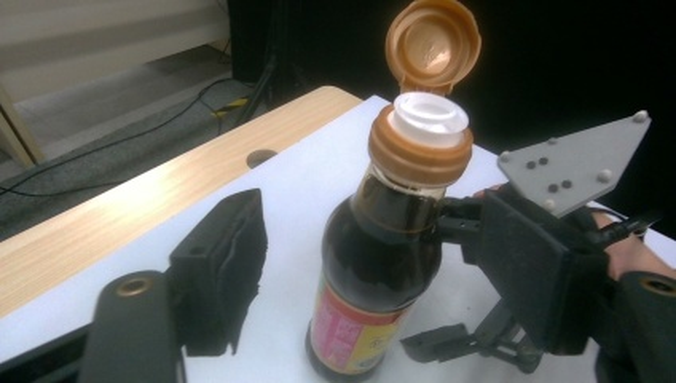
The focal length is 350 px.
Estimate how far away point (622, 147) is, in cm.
18.2
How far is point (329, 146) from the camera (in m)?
0.497
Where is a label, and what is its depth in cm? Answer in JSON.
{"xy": [353, 332], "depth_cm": 20.4}
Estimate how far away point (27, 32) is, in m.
1.059
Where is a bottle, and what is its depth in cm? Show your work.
Position in the image: (381, 249)
Opposite edges: (327, 222), (441, 254)
Span in the image = √((441 - 327)² + (254 - 222)²) = 118 px
Actual span ≈ 6.0 cm
Depth = focal length · actual span / span in the image = 350 · 6.0 / 118 = 17.8 cm
